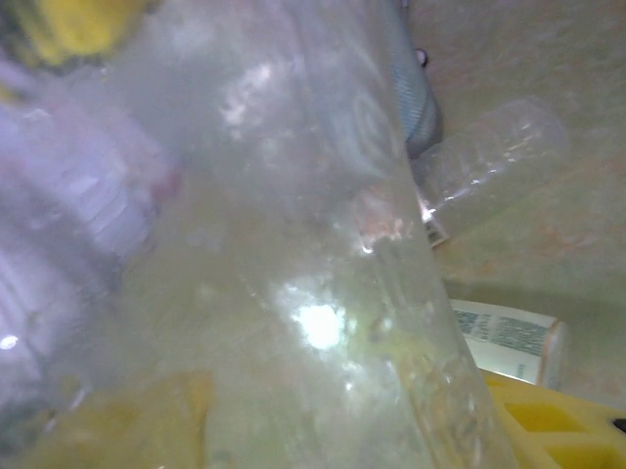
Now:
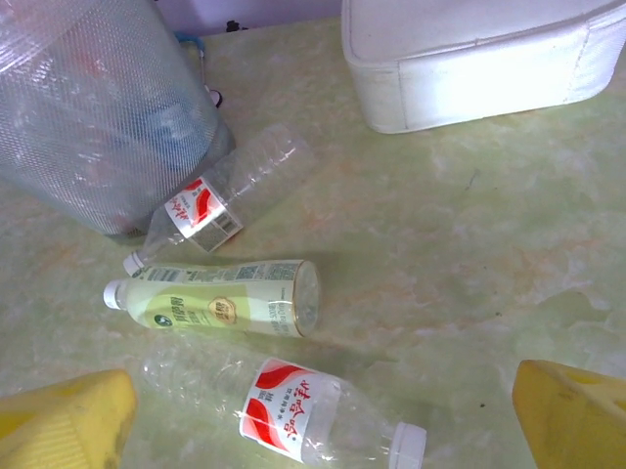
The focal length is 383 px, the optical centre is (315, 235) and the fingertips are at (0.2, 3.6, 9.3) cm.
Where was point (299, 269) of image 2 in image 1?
[550, 337]
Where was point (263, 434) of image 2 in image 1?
out of view
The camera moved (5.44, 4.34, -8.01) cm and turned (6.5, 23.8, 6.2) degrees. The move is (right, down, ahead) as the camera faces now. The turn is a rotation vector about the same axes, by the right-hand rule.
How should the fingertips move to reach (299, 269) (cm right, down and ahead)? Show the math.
Match in image 1: (550, 337)
Lens distortion: small
With the camera's turn undone = (550, 337) rotated by (-6.5, -23.8, -6.2) degrees = (381, 351)
Parallax in x = 381 - 299 = 82 px
Pixels from centre = 381 - 315 = 66 px
Depth = (focal length × move right - pixels from centre × move ahead) / parallax = (383 × 5.44 - 66 × (-8.01)) / 82 = (2083.52 - (-528.66)) / 82 = 2612.18 / 82 = 31.9 cm
Right of the camera = (x - centre x) × depth / focal length = (299 - 315) × 31.9 / 383 = -1.3 cm
Down from the camera = (y - centre y) × depth / focal length = (269 - 235) × 31.9 / 383 = 2.8 cm
Offset = (right, down, depth) - fingertips = (-1.3, 2.8, 31.9) - (0.2, 3.6, 9.3) = (-1.5, -0.8, 22.6) cm
Between the fingers? no
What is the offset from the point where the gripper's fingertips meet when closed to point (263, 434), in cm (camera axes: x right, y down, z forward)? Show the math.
Match in image 1: out of view, so can't triangulate
Estimated depth ≈ 25.7 cm
Right of the camera = (x - centre x) × depth / focal length = (263 - 315) × 25.7 / 383 = -3.5 cm
Down from the camera = (y - centre y) × depth / focal length = (434 - 235) × 25.7 / 383 = 13.4 cm
Offset = (right, down, depth) - fingertips = (-3.5, 13.4, 25.7) - (0.2, 3.6, 9.3) = (-3.7, 9.8, 16.4) cm
Between the fingers? no
